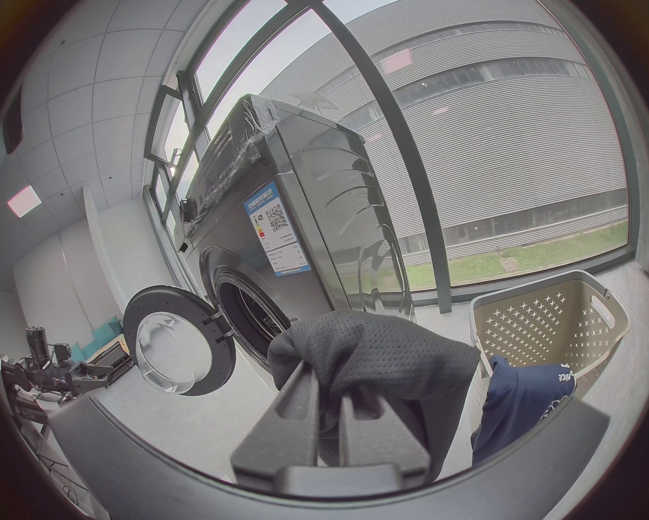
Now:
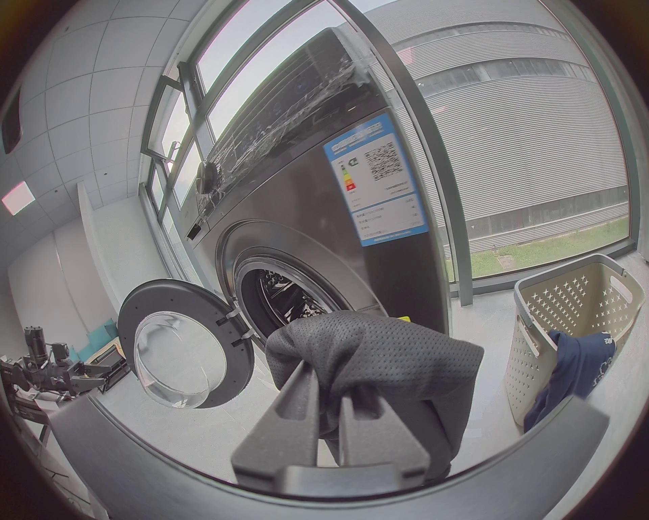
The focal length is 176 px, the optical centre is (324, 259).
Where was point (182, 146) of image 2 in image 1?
[182, 153]
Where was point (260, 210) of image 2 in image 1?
[220, 241]
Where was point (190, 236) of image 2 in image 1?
[181, 249]
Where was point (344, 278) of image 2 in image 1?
[275, 295]
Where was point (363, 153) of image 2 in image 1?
[264, 211]
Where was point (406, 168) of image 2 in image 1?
[289, 223]
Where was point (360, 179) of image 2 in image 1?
[266, 230]
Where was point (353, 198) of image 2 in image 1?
[264, 242]
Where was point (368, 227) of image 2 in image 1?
[276, 263]
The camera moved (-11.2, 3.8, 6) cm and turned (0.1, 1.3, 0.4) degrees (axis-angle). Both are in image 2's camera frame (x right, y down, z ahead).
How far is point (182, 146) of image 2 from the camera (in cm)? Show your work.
In image 1: (182, 153)
Lens distortion: too large to triangulate
Depth by eye ≈ 147.0 cm
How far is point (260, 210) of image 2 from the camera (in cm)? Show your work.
In image 1: (220, 241)
Lens distortion: too large to triangulate
Depth by eye ≈ 23.2 cm
